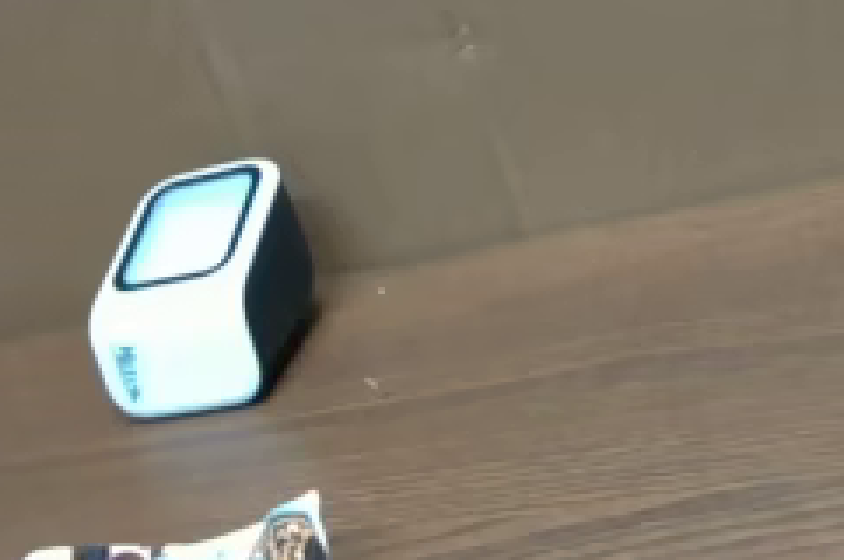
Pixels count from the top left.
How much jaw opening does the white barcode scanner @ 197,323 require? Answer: approximately 11.5 cm
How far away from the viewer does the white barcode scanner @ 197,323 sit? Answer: approximately 55.5 cm
